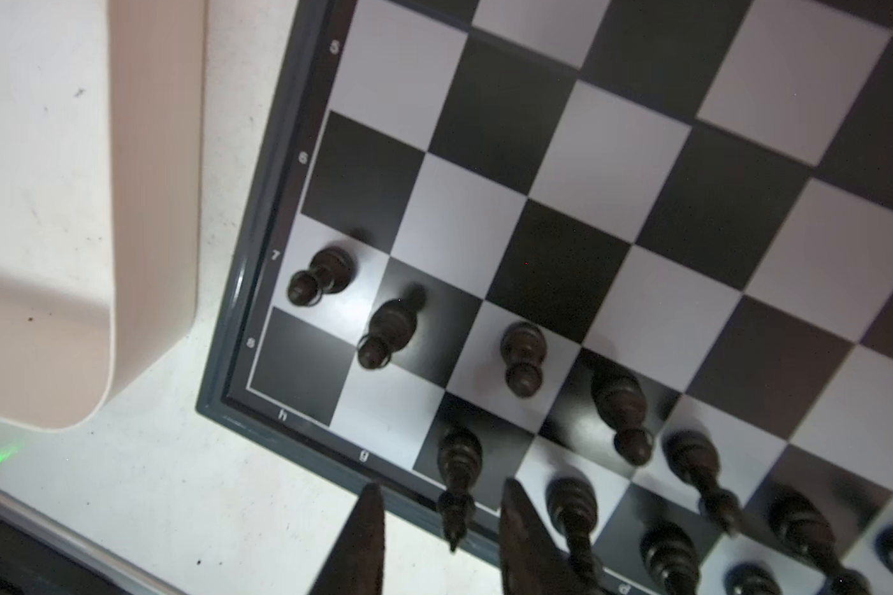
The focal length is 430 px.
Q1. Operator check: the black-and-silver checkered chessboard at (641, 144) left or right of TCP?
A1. right

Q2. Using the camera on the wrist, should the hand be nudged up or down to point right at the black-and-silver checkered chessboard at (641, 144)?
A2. up

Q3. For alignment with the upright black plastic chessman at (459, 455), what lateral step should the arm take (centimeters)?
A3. right 0.7 centimeters

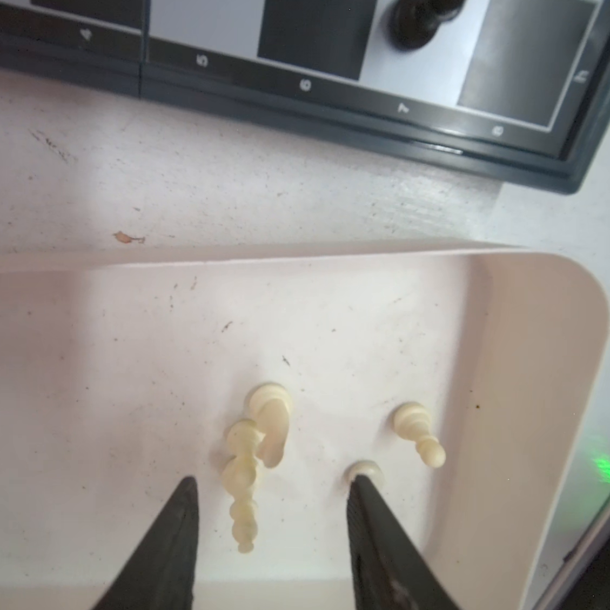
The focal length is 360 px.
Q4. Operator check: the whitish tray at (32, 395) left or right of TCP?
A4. left

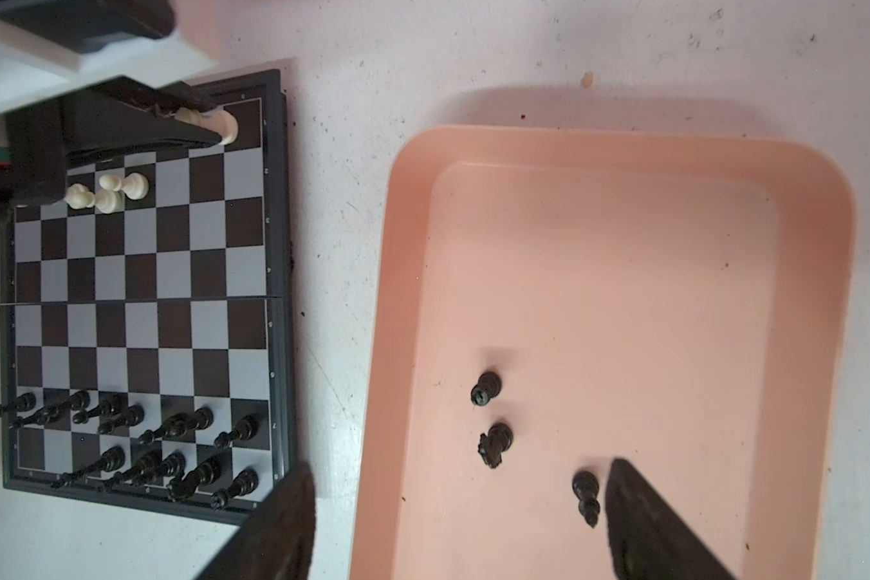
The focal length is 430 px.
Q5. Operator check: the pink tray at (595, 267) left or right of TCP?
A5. right

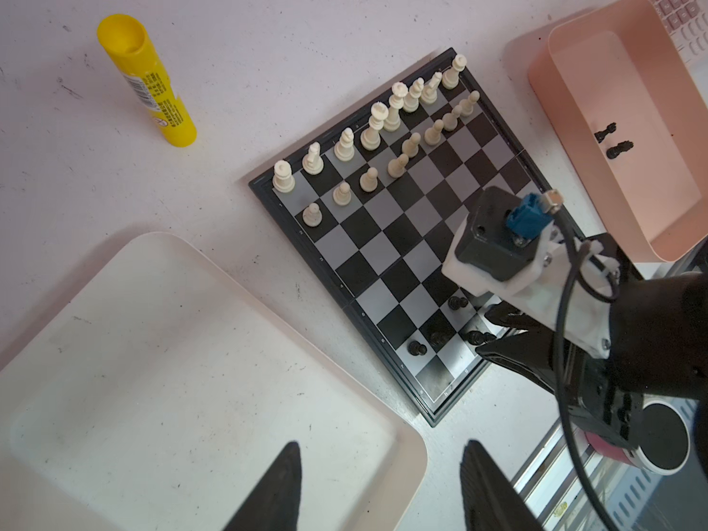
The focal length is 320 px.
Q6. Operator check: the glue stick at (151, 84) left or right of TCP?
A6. left

